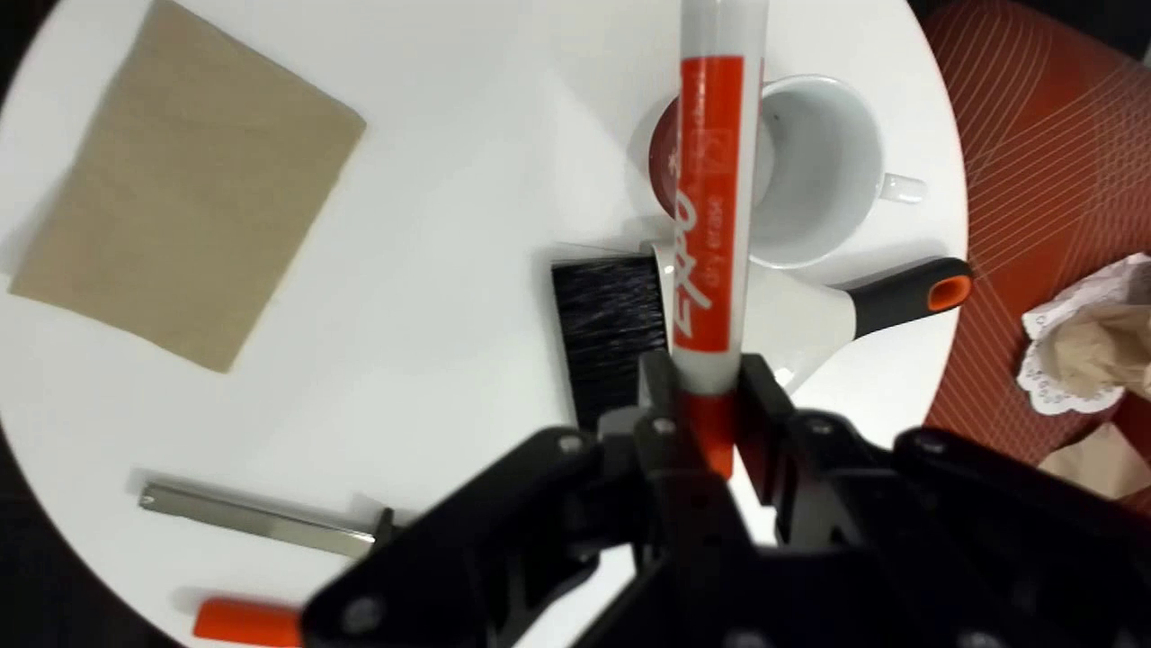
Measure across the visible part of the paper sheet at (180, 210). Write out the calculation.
Real size: about 16.6 cm
Opposite edges: (118, 328), (263, 57)
Size in the image = sqrt((263 - 118)^2 + (328 - 57)^2) = 307 px
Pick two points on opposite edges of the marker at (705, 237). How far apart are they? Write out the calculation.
Real size: about 1.6 cm
Opposite edges: (675, 236), (747, 239)
Size in the image = sqrt((747 - 675)^2 + (239 - 236)^2) = 72 px
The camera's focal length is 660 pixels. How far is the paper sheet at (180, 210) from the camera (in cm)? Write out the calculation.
Depth = focal length * real size / size in the image = 660 * 16.6 / 307 = 35.7 cm
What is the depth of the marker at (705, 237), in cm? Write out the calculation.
Depth = focal length * real size / size in the image = 660 * 1.6 / 72 = 14.7 cm
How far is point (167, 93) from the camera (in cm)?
32.0
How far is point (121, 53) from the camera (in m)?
0.309
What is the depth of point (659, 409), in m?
0.137
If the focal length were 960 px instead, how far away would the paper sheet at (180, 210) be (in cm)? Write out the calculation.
Depth = focal length * real size / size in the image = 960 * 16.6 / 307 = 51.9 cm
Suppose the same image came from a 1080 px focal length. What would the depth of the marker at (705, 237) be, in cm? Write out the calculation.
Depth = focal length * real size / size in the image = 1080 * 1.6 / 72 = 24.0 cm
